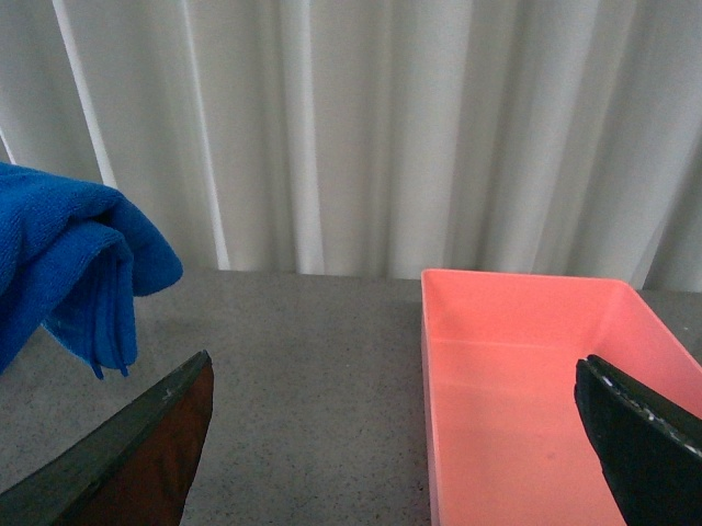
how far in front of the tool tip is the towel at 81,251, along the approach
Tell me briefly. Around 156 mm to go.
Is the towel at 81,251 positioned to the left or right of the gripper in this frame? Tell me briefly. Going by the photo, left.
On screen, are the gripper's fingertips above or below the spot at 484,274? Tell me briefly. In the photo, the gripper's fingertips are below the spot at 484,274.
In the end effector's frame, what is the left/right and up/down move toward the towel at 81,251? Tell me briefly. It's 172 mm left and 53 mm down.
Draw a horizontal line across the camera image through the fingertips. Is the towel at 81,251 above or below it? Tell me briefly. The towel at 81,251 appears above the fingertips in the camera image.
